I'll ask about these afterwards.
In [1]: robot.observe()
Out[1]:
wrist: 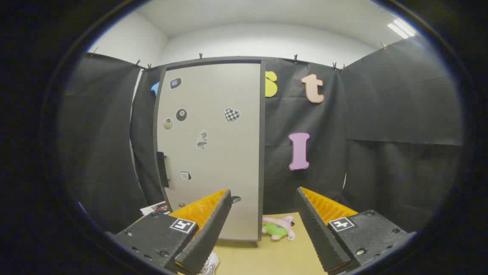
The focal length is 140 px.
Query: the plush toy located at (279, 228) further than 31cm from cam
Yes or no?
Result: Yes
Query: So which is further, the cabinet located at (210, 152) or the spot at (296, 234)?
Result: The spot at (296, 234)
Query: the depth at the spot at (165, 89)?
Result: 42.9cm
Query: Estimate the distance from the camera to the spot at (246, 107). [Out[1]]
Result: 41.1cm
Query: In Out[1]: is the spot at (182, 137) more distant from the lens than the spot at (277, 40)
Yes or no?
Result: No
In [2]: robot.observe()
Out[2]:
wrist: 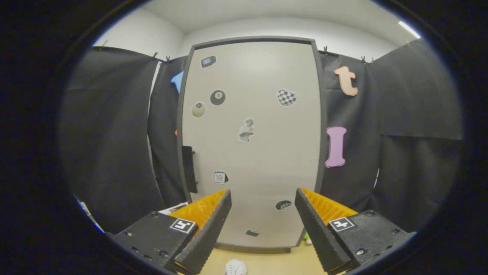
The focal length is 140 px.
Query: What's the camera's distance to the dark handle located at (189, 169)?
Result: 35.7cm
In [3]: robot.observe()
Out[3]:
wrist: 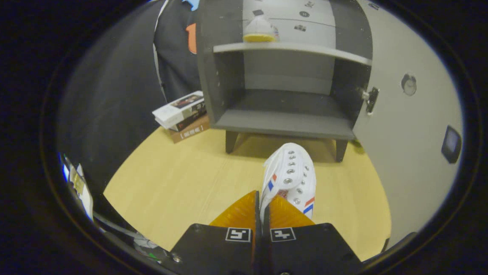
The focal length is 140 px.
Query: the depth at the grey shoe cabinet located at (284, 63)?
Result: 42.9cm
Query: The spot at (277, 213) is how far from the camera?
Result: 9.5cm
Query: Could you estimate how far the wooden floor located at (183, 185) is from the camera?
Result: 32.4cm
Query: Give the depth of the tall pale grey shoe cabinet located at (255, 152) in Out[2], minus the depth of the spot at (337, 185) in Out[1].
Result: -53.7cm
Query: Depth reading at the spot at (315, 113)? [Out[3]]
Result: 33.3cm
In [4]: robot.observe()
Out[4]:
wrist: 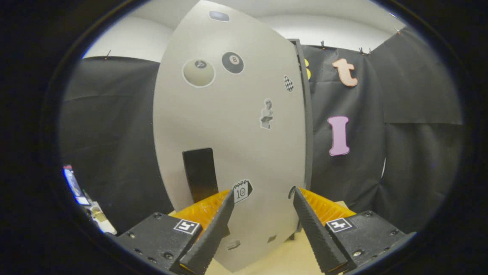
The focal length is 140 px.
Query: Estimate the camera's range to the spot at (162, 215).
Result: 7.3cm
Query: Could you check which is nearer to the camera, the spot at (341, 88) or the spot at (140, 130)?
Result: The spot at (341, 88)
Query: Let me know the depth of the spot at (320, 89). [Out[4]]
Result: 78.6cm
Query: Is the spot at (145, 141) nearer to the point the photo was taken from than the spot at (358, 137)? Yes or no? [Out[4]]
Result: No
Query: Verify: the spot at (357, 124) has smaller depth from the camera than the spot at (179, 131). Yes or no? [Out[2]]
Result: No
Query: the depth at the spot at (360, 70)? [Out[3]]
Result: 20.2cm
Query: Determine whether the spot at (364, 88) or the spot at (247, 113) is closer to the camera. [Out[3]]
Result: The spot at (364, 88)
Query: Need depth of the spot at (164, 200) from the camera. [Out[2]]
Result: 95.8cm
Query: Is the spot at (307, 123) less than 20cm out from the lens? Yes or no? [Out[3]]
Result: No
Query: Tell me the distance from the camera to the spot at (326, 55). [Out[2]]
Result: 76.2cm
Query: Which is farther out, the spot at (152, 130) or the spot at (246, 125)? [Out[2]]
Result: The spot at (152, 130)
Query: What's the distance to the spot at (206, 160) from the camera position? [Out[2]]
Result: 35.7cm
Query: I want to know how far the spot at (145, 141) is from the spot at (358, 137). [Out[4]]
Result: 157.2cm
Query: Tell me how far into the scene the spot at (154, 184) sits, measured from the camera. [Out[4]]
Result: 91.5cm
